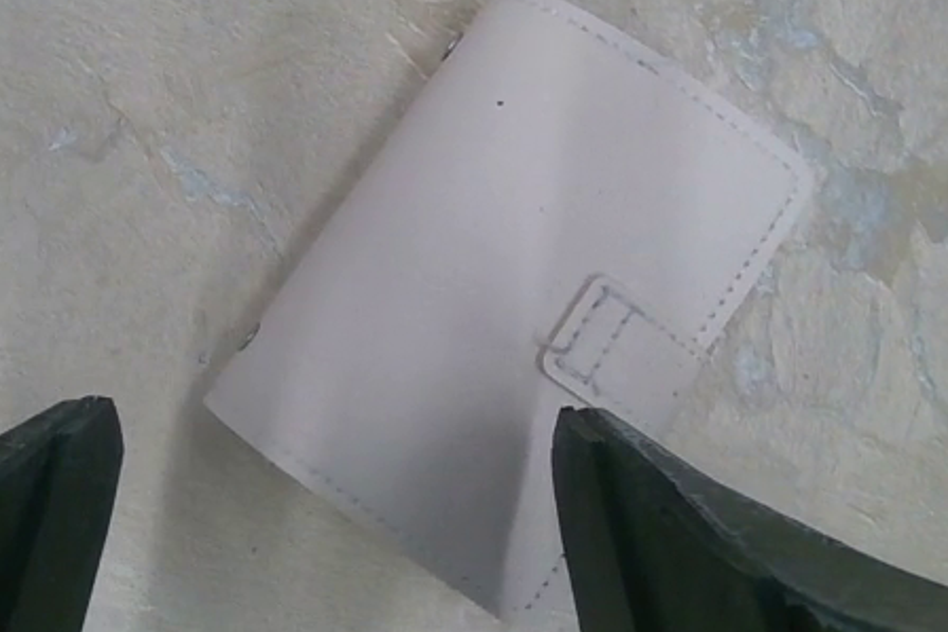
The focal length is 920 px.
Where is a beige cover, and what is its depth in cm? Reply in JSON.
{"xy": [551, 237], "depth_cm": 17.8}
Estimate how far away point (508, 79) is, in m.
0.180
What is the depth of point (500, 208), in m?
0.178
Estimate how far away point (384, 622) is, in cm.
19.6
